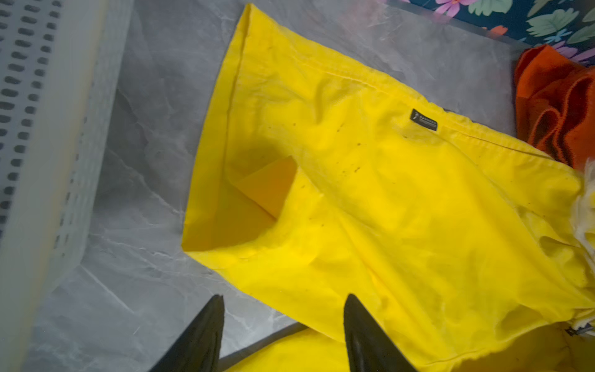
Query: Is the small black label @ (418, 118) located at the right of the gripper, in this picture? Return a boolean.
Result: True
Query: How far is it, along the gripper's heading, from the fingertips to the small black label @ (418, 118) (inches)?
Result: 8.2
